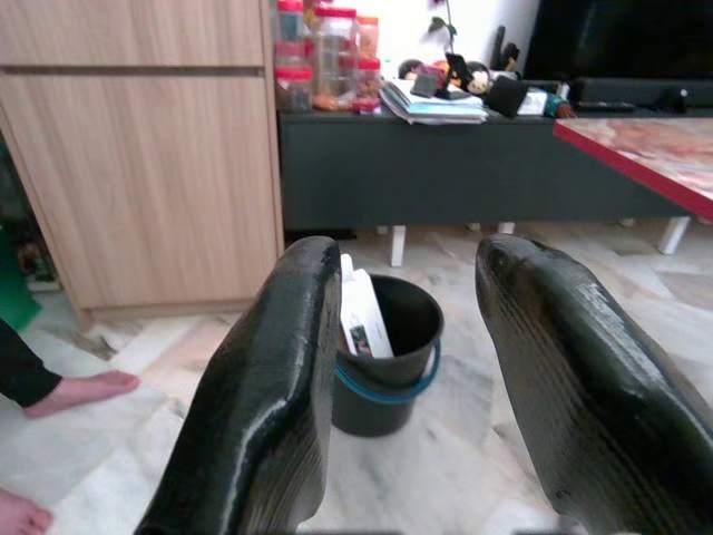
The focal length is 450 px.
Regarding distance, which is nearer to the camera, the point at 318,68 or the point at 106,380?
the point at 106,380

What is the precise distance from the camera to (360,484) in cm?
91.5

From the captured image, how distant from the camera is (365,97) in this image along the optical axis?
1.33m

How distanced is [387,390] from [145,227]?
72.2cm

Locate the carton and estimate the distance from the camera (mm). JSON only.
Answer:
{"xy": [362, 315], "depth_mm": 1026}

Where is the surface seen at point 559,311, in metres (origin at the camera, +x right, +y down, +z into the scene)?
(0.030, 0.008, 0.066)

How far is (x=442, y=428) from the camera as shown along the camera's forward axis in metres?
1.03

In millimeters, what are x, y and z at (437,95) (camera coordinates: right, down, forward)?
(222, -451, 1248)

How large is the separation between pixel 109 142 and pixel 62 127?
9.5 cm

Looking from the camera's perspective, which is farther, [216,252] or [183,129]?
[216,252]

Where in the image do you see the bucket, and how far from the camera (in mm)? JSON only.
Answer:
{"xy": [387, 361], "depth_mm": 852}

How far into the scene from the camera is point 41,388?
0.99 m

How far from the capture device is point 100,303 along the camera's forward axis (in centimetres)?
122.7

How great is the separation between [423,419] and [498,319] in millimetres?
1043

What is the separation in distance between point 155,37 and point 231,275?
59.4cm

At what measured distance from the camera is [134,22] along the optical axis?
91.4 cm

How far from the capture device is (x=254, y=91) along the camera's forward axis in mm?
1008

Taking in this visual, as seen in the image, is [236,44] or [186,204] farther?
[186,204]

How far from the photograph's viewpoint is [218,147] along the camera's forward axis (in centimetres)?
105.9
